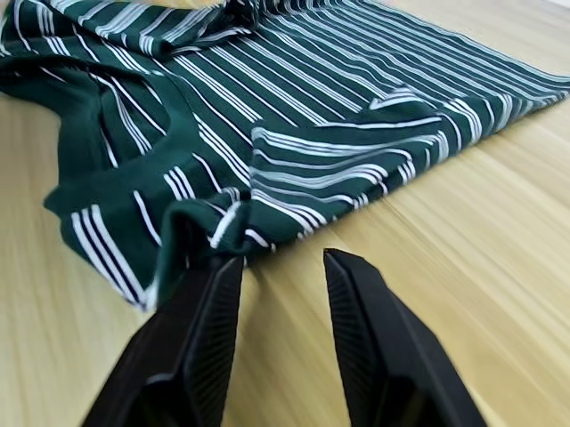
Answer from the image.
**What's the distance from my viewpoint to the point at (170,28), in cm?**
Somewhere near 24.8 cm.

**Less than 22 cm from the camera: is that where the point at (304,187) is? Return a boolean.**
True

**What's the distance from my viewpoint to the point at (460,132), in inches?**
Depth: 7.5 in.

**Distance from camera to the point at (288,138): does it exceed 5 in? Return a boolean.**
True

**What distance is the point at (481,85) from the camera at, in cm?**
Depth: 23.5 cm.

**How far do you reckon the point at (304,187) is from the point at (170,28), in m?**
Estimated: 0.226 m.

